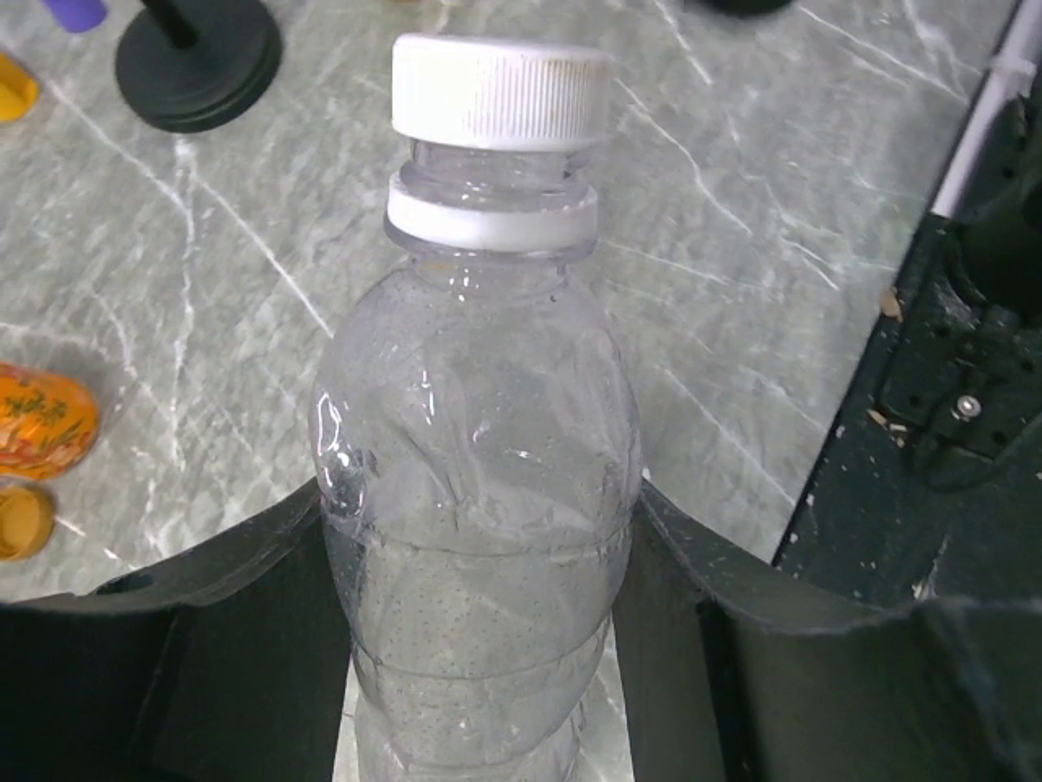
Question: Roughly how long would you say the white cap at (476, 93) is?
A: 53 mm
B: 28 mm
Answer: B

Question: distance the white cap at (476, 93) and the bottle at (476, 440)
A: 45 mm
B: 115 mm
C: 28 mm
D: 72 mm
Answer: A

